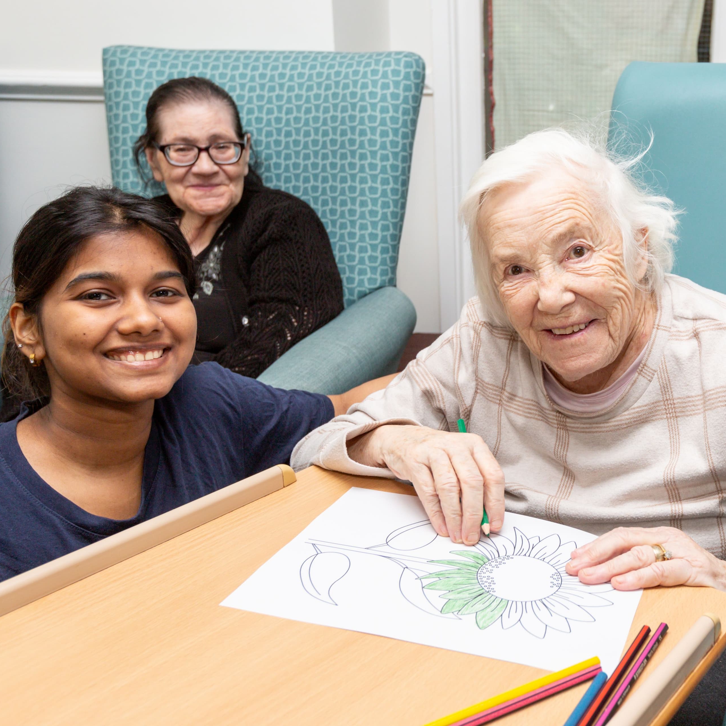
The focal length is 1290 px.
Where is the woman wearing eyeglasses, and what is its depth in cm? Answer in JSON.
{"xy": [236, 230], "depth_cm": 181.1}
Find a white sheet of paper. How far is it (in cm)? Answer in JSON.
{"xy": [460, 582], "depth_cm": 100.5}
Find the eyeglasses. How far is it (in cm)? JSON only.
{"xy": [195, 151], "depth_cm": 179.3}
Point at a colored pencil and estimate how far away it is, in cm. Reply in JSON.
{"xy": [483, 506], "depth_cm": 107.2}
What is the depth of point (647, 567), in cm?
99.8
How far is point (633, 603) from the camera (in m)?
0.976
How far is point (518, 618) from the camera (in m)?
0.963
